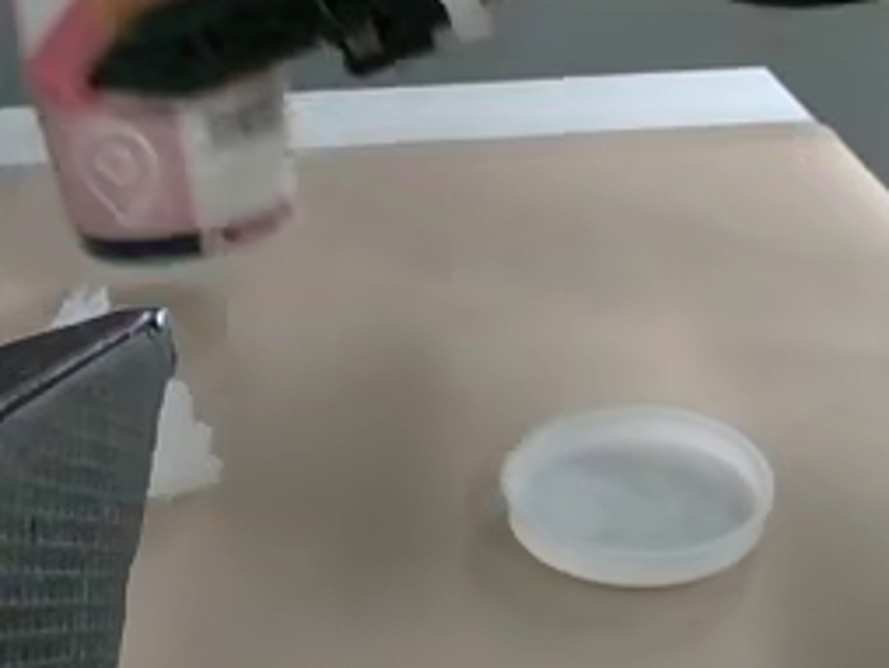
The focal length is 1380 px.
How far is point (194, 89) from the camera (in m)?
0.409
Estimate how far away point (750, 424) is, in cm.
38.9
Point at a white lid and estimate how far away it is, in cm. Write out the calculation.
Location: (628, 498)
Edges: (505, 496), (771, 496)
Size in pixels = 771 - 505 = 266 px
Actual size ≈ 6.7 cm
Distance from the camera = focal length × actual size / size in pixels = 1380 × 6.7 / 266 = 34.8 cm
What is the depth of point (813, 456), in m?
0.372
